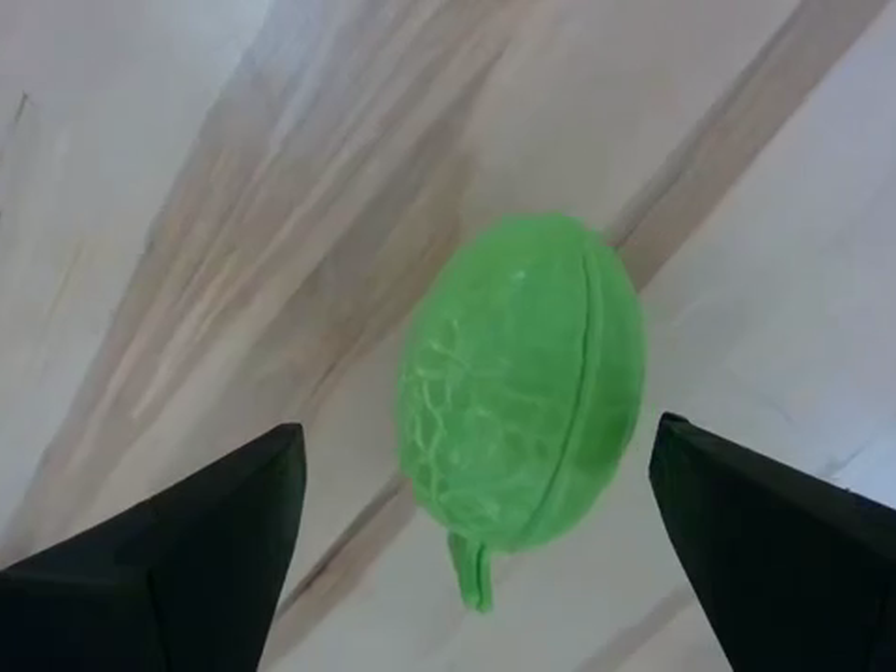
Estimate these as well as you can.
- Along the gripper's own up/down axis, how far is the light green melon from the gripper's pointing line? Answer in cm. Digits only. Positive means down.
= -1.2
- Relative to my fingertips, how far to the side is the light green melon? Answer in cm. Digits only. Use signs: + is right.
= 0.8
